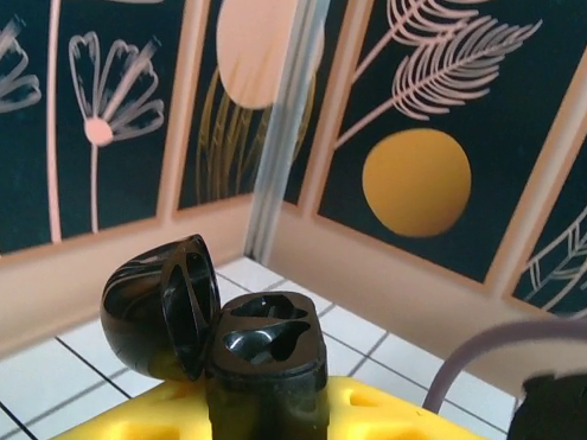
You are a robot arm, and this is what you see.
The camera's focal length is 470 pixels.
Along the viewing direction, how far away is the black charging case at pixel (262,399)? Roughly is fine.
7 centimetres.
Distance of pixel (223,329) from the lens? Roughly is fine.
8 centimetres from the camera.
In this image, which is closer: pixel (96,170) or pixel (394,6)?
Pixel (96,170), by the look of it.
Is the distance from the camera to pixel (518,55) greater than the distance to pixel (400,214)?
no
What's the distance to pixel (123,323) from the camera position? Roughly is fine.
Pixel (123,323) sits about 7 centimetres away.
